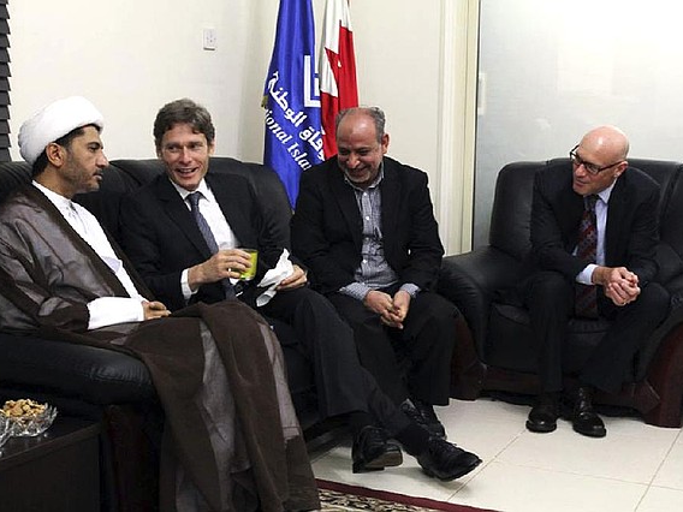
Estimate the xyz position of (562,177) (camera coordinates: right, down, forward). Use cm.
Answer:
(89, -32, 426)

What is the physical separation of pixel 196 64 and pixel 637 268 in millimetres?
2102

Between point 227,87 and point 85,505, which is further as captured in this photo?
point 227,87

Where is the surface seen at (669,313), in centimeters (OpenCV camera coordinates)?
(124, 22, 397)

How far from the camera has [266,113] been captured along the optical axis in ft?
16.2

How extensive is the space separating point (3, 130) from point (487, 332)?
2026 millimetres

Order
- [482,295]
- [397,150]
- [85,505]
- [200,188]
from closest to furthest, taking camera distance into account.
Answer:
[85,505] → [200,188] → [482,295] → [397,150]

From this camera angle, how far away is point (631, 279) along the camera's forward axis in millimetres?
3929

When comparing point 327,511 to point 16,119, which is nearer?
point 327,511

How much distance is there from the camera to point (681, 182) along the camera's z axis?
14.7ft

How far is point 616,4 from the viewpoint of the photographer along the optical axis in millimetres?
4858

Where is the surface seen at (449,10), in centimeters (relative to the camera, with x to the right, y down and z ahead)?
(52, -118, 505)

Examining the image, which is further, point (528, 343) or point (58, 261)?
point (528, 343)

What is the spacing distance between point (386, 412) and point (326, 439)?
1.56 feet

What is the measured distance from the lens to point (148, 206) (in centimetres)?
347

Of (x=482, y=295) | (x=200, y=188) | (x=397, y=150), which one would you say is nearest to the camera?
(x=200, y=188)

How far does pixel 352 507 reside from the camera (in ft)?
10.3

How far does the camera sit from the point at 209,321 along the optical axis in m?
2.96

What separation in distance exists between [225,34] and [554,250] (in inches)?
73.2

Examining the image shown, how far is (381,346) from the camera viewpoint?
3686 millimetres

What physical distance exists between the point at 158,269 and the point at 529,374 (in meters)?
1.64

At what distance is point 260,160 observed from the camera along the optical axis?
5.26m

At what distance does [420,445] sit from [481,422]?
2.46ft
